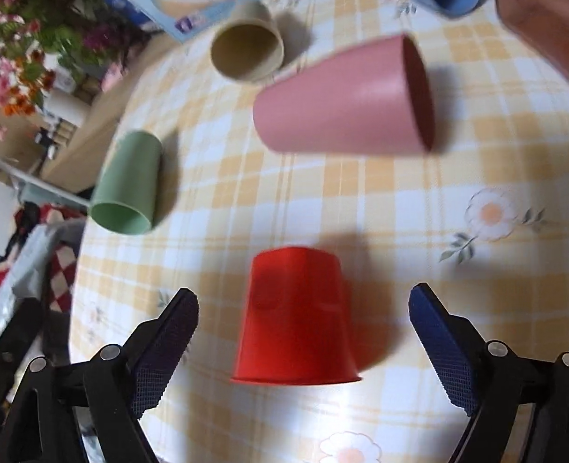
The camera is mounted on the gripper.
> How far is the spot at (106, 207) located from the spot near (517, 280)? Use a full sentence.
From the spot at (106, 207) to the spot near (517, 280) it is 36.5 cm.
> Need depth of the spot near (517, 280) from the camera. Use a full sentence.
Measured from the camera, the spot near (517, 280) is 11.7 cm away.
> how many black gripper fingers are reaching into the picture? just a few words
two fingers
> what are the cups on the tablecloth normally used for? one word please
drinking
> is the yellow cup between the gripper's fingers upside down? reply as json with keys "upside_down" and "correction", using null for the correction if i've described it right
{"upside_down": true, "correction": "the cup between the fingers is red, not yellow"}
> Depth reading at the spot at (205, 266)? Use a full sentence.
From the viewpoint of this photo, the spot at (205, 266) is 23.5 cm away.
